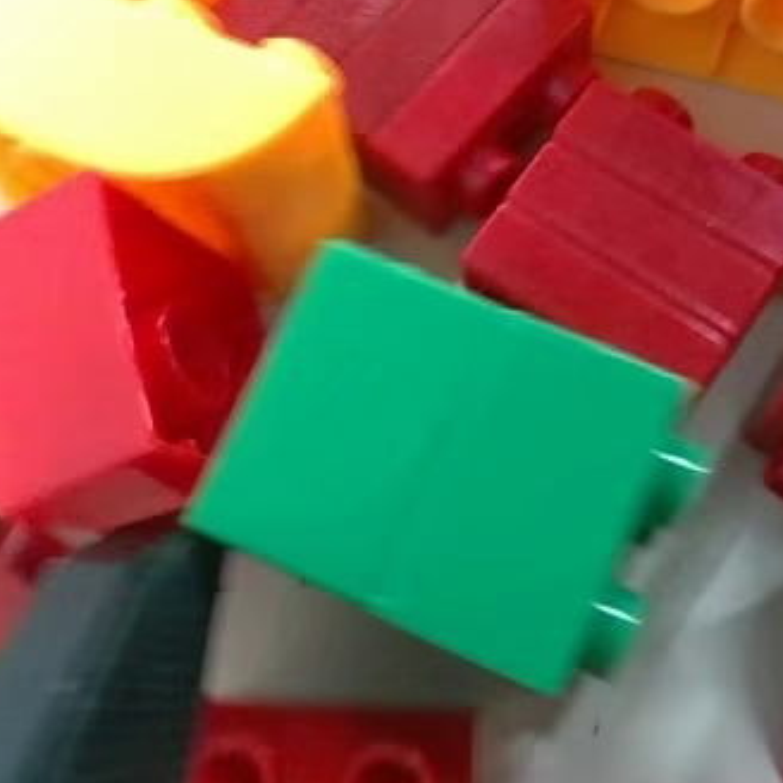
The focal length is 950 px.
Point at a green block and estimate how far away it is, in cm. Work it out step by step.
Position in the image: (440, 454)
Endpoints: (254, 374), (630, 544)
Size in the image = √((630 − 254)² + (544 − 374)²) = 413 px
Physical size ≈ 3.7 cm
Distance from the camera = focal length × physical size / size in the image = 950 × 3.7 / 413 = 8.5 cm
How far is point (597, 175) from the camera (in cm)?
9.9
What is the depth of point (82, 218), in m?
0.093
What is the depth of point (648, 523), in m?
0.088
